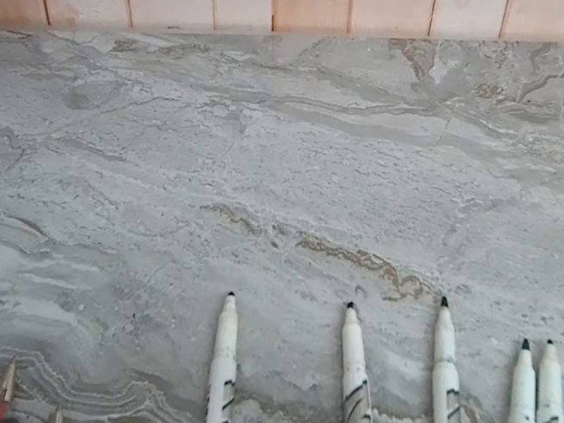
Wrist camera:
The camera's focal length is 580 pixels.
In camera coordinates, pixel (57, 99) has a depth of 14.6 in.
The depth of pixel (476, 107) is 14.7 in.
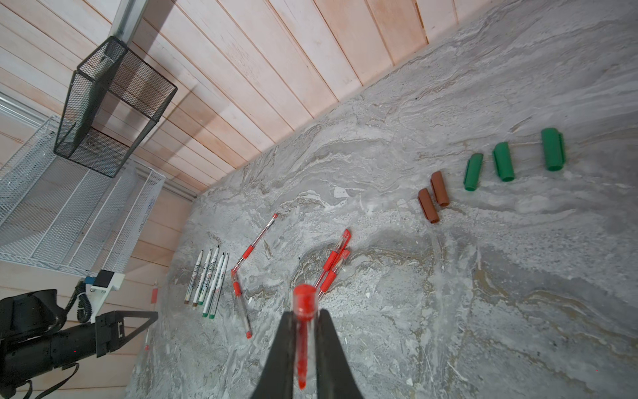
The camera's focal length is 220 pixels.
In camera coordinates, pixel (98, 146) has a depth of 25.3 in.
The depth of pixel (62, 282) is 24.1 in.
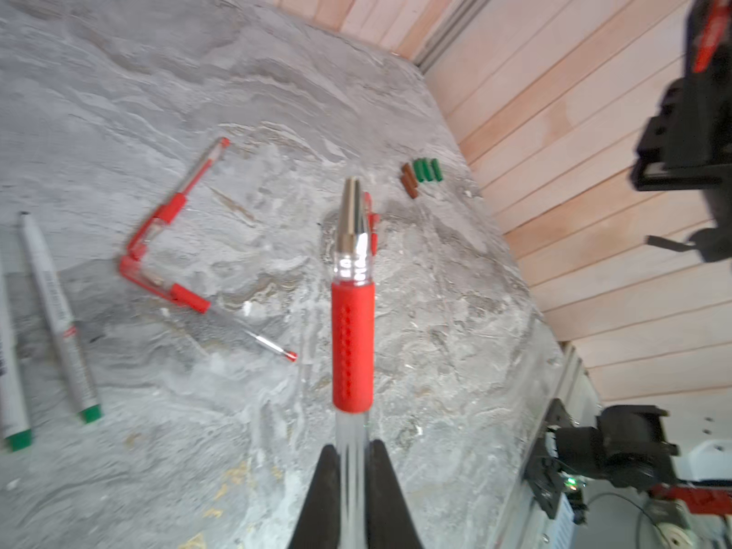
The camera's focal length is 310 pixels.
In camera coordinates, pixel (523, 318) has a depth of 24.4 in.
The depth of pixel (555, 124) is 26.4 in.
